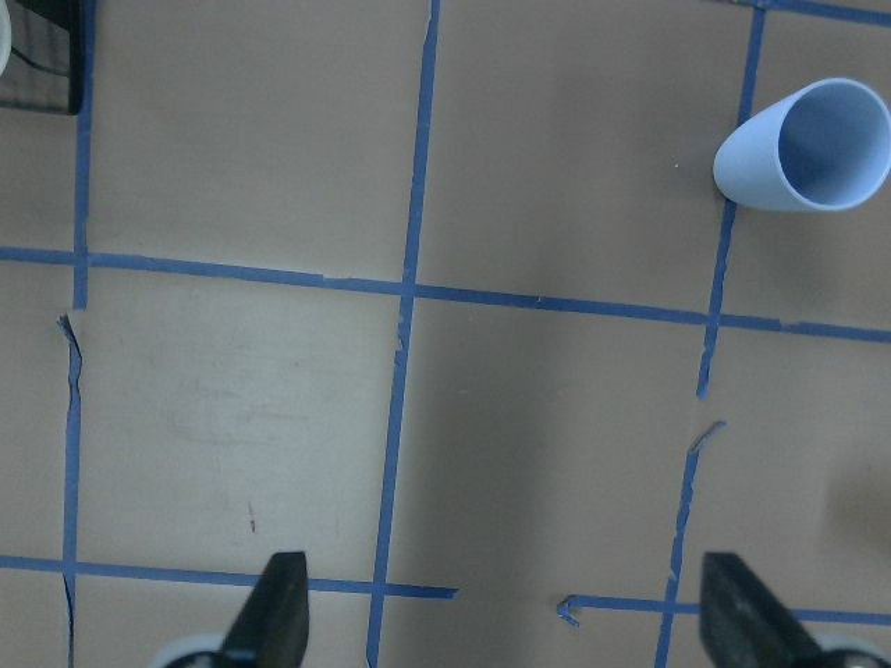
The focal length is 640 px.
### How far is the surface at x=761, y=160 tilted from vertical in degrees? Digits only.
7

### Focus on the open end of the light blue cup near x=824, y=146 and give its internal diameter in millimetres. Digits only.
73

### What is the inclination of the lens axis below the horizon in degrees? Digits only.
83

